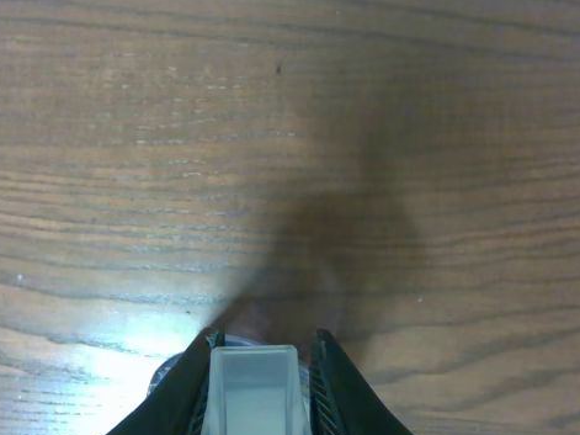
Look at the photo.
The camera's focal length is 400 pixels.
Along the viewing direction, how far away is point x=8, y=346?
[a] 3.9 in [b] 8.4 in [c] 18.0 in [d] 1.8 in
b
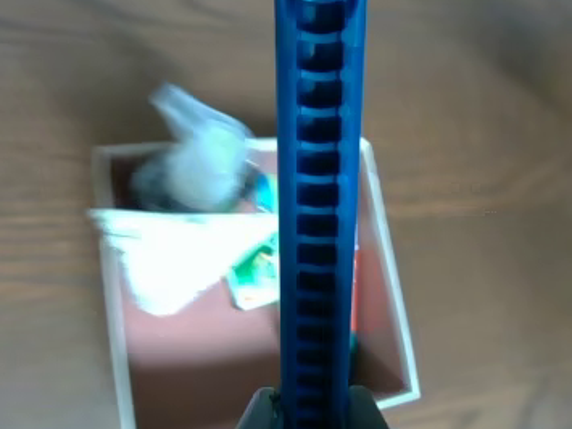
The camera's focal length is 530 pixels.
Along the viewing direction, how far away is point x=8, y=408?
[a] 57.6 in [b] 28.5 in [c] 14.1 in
c
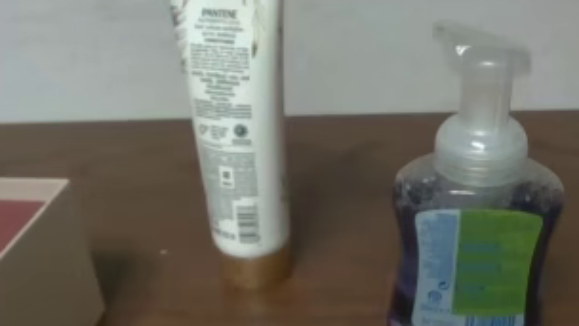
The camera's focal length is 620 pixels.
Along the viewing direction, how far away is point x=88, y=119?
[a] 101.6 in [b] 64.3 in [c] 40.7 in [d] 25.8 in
d
